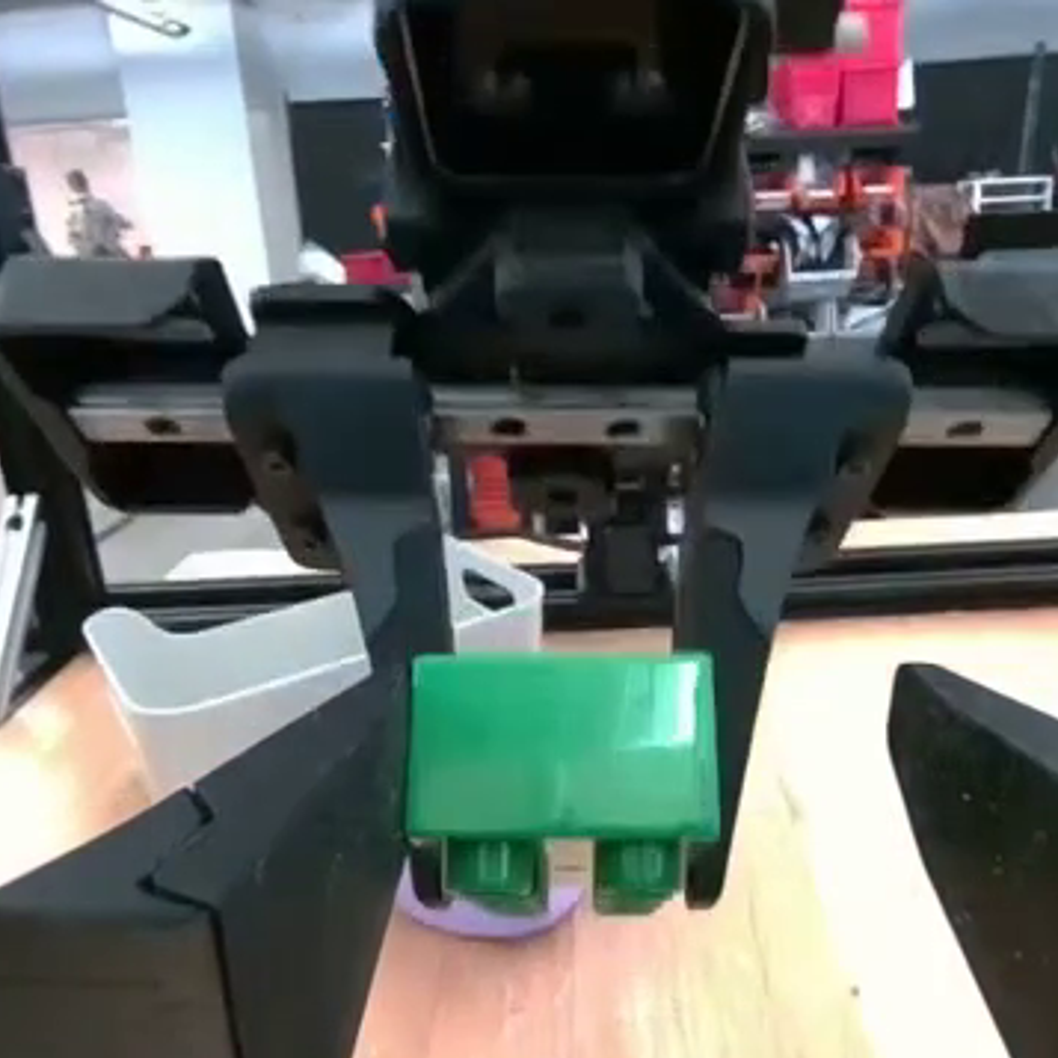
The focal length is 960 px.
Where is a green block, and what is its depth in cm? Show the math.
Position in the image: (564, 751)
Endpoints: (563, 656), (563, 837)
Size in the image = 837 - 656 = 181 px
True size ≈ 1.9 cm
Distance from the camera = focal length × true size / size in the image = 960 × 1.9 / 181 = 10.1 cm
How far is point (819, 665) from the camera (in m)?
0.545
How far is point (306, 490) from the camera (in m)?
0.159
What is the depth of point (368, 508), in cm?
14.5
